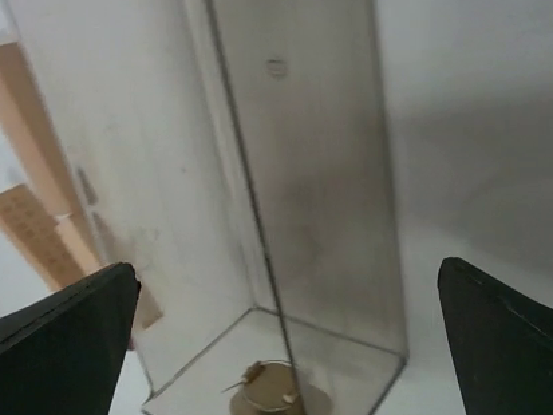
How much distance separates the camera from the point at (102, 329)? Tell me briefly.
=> The distance from the camera to the point at (102, 329) is 5.0 inches.
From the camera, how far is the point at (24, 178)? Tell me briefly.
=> The point at (24, 178) is at a depth of 13.5 inches.
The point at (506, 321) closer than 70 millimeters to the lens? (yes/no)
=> no
